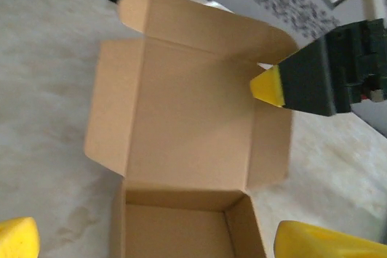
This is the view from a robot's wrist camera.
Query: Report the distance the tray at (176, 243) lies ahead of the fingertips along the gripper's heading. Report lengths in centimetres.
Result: roughly 16 centimetres
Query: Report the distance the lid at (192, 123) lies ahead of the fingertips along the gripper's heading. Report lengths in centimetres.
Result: roughly 22 centimetres
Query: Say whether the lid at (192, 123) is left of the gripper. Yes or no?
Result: no
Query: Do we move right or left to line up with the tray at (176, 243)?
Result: right
